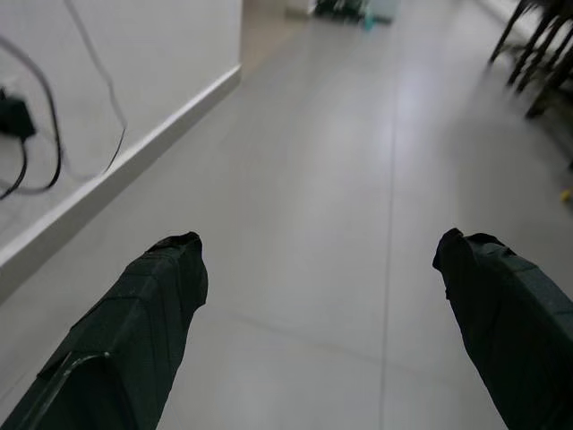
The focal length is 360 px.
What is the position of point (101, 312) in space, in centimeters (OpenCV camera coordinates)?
(-3.3, 1.9, 6.5)

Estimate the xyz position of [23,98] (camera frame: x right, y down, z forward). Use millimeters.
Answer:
(-425, -179, 585)

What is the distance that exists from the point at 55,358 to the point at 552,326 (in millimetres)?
83

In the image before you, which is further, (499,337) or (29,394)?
(499,337)

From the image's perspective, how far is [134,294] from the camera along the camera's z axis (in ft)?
0.227

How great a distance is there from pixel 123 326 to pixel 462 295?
78 millimetres

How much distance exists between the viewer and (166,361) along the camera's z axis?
7.8 centimetres

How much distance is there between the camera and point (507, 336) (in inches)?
2.88

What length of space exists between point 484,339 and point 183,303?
0.233 feet

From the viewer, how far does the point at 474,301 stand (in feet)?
0.282

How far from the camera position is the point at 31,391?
0.174 feet

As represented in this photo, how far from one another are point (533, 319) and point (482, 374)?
0.082ft

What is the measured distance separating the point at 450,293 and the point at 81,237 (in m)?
0.870

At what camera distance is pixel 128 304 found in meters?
0.067

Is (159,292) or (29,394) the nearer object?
(29,394)

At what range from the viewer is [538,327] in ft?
0.214

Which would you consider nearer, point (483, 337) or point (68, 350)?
point (68, 350)

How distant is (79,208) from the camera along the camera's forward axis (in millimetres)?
820

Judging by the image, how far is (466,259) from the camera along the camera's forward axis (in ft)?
0.293

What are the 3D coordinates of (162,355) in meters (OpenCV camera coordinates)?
(-0.026, 0.031, 0.076)

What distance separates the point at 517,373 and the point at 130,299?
76 millimetres
